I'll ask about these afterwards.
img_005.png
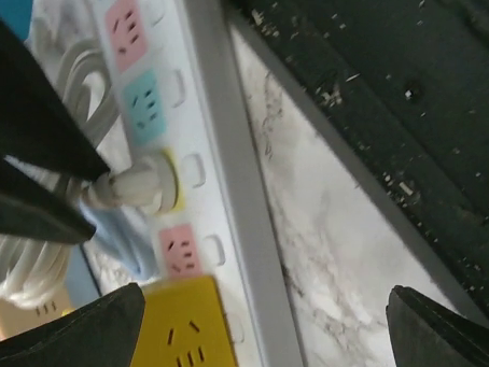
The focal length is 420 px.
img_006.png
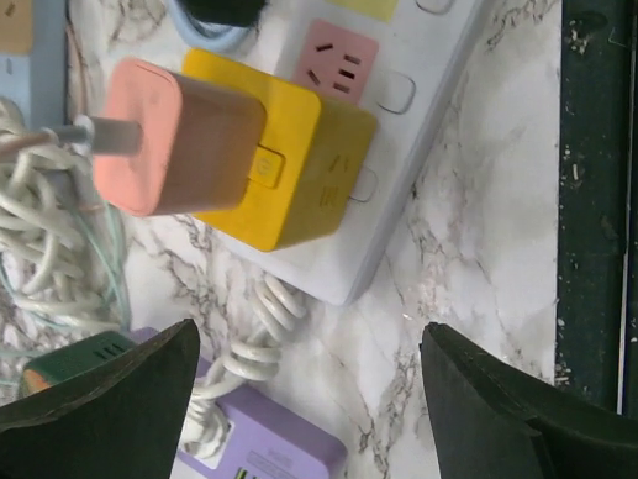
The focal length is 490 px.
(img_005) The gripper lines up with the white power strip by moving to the left.
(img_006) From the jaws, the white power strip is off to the right as seen in the photo.
